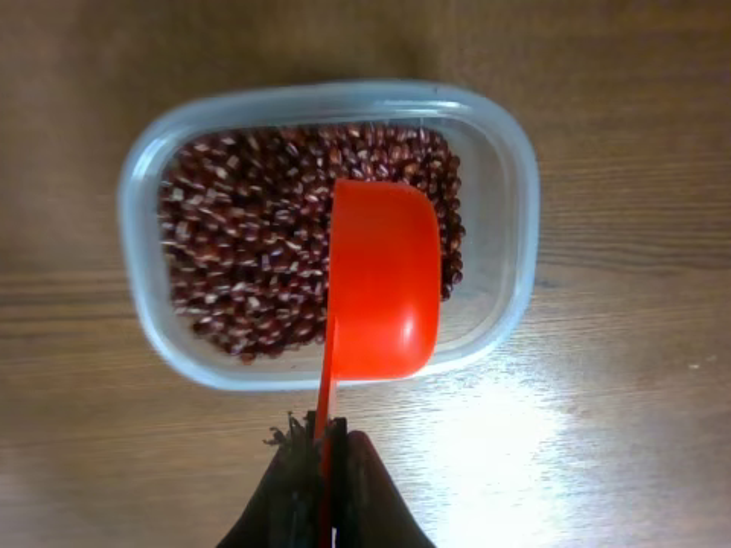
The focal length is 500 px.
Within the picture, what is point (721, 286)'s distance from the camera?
31.3cm

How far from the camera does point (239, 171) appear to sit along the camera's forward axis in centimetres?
19.2

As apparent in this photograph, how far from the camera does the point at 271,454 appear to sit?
12.07 inches

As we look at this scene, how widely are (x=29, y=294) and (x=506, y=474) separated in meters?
0.307

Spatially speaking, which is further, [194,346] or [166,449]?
[166,449]

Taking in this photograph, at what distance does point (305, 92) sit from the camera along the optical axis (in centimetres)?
17.9

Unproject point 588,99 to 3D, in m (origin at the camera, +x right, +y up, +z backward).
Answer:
(0.118, 0.092, -0.267)

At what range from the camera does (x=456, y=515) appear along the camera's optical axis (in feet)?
1.094

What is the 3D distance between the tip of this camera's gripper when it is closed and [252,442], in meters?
0.222

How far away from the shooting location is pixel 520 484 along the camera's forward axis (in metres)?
0.334

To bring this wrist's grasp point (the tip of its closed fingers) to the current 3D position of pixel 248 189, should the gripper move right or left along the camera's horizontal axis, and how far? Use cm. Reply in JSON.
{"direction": "left", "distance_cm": 4.0}

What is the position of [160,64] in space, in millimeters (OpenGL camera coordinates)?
(-99, 101, -231)

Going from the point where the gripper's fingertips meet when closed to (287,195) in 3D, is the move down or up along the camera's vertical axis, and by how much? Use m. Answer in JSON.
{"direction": "up", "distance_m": 0.067}

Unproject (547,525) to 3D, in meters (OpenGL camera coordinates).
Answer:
(0.125, -0.174, -0.347)

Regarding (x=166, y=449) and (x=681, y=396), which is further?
(x=681, y=396)

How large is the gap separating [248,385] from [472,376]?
0.506 feet

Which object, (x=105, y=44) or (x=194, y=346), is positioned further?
(x=105, y=44)

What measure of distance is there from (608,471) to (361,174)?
0.271 m

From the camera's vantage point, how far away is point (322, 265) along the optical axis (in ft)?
0.693

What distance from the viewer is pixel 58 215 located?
0.243 metres

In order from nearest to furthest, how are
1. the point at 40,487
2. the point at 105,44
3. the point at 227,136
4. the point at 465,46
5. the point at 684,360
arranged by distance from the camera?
the point at 227,136 → the point at 105,44 → the point at 465,46 → the point at 40,487 → the point at 684,360

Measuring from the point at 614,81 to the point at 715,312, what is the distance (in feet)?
0.525

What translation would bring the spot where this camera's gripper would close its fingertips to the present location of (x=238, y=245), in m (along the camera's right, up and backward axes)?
(-0.045, 0.046, -0.102)

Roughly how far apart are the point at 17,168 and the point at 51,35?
0.066 metres

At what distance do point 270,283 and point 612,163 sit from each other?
202 mm

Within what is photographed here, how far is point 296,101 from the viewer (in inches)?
7.03

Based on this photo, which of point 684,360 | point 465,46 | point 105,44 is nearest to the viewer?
point 105,44
